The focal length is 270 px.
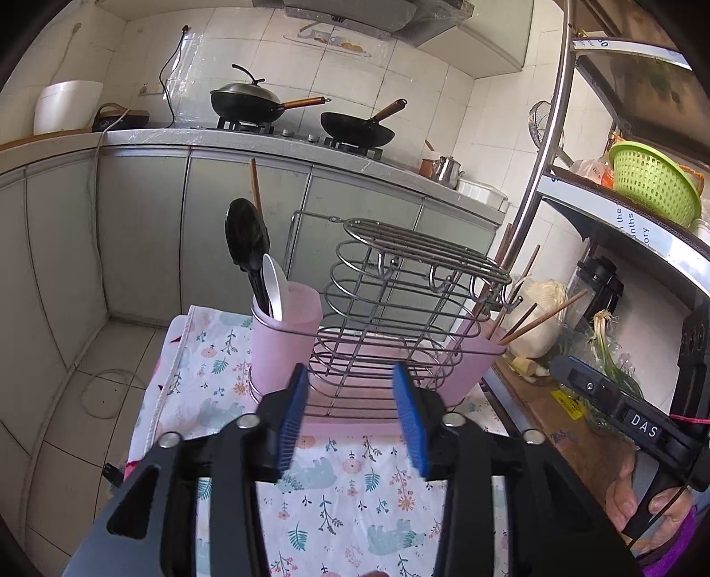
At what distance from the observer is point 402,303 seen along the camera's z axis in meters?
1.129

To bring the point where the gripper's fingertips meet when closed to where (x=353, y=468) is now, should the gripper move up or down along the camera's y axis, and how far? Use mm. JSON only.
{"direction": "down", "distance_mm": 153}

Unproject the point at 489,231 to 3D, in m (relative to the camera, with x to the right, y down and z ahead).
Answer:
(0.562, -0.285, 1.003)

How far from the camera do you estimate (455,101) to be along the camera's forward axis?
3.815 feet

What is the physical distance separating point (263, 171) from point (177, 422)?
0.723 meters

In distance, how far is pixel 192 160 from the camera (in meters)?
0.646

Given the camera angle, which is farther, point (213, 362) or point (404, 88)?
point (404, 88)

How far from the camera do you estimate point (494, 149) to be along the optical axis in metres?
1.012

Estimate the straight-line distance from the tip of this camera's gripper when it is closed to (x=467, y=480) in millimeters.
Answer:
83

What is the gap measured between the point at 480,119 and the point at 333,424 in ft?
5.008

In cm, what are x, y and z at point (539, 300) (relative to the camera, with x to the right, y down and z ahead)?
(37.3, -0.2, 45.4)

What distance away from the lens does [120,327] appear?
2.751 ft

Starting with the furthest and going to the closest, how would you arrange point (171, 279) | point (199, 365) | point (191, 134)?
point (171, 279) → point (191, 134) → point (199, 365)

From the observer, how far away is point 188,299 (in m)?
0.889

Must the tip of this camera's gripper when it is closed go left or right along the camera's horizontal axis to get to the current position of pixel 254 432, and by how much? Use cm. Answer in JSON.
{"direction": "left", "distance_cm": 2.9}

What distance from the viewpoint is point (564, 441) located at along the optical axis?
0.320m

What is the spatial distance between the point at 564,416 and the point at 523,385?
11.7cm

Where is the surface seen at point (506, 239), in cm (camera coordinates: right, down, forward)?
(32.3, -13.0, 50.0)

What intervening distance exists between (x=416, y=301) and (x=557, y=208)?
2.343 feet

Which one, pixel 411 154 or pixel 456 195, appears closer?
pixel 456 195

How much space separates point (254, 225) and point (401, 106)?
29.52 inches

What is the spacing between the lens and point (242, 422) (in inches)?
2.94

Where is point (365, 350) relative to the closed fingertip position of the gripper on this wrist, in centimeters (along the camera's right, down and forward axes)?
(1.9, 3.7, 26.4)

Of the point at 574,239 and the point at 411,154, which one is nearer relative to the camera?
the point at 574,239

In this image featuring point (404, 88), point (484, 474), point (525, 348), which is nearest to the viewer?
point (484, 474)

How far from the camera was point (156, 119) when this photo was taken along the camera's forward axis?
2.866 ft

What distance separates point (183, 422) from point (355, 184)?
78.5 cm
